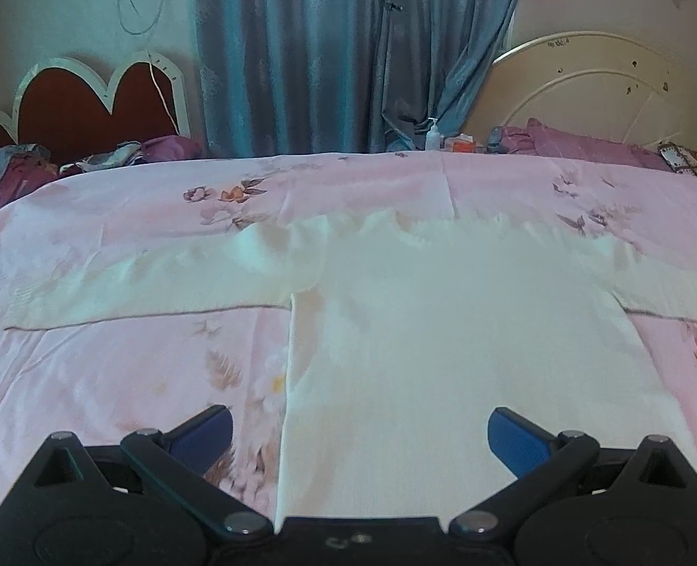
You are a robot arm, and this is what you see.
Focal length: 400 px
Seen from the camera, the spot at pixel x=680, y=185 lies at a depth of 68 cm.
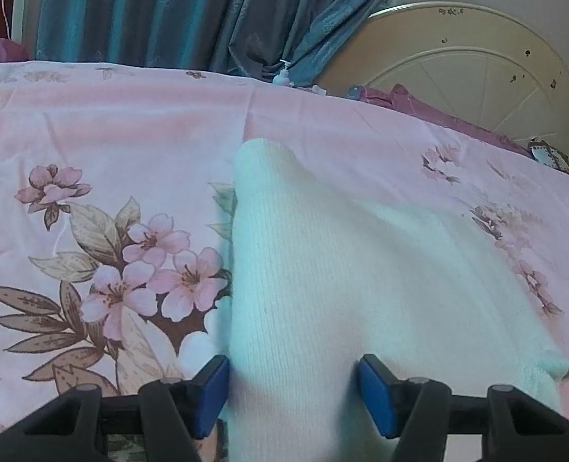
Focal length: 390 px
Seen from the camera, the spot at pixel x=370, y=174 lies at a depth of 36 cm.
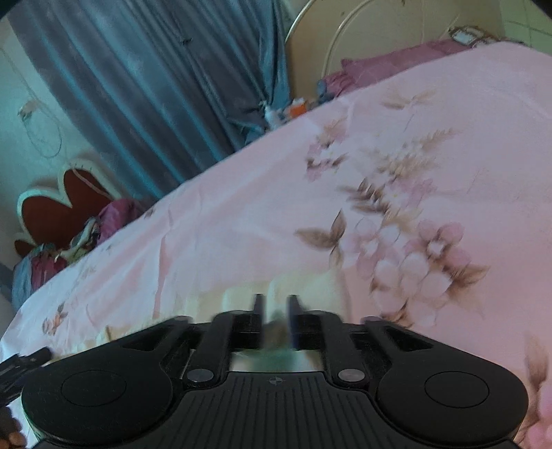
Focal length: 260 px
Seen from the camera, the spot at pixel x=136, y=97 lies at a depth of 109 cm.
